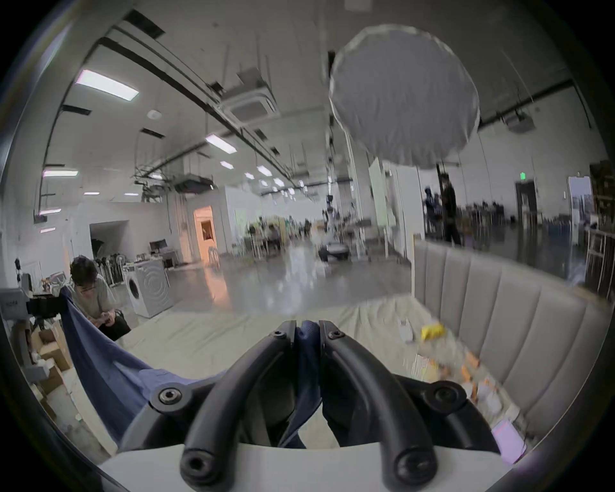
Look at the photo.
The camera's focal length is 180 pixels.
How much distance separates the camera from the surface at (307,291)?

approx. 2.69 m

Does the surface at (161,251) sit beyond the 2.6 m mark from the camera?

yes

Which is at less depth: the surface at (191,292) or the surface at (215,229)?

the surface at (191,292)

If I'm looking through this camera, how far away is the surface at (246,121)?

approx. 3.05 m

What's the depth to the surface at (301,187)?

approx. 7.93 m

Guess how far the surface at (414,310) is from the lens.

approx. 0.84 m

